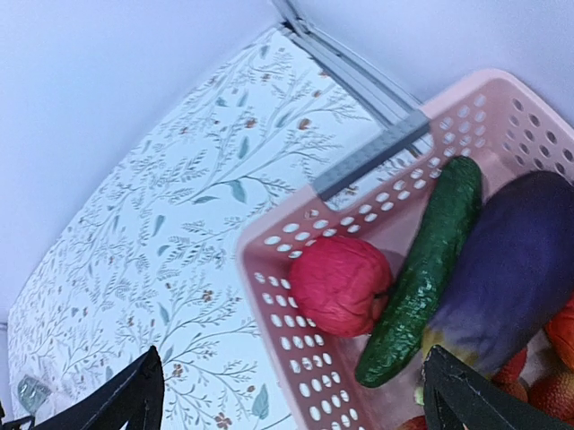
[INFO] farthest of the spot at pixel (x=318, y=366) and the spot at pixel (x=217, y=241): the spot at pixel (x=217, y=241)
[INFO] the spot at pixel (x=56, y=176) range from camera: 46.2 cm
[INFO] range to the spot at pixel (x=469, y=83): 15.0 cm
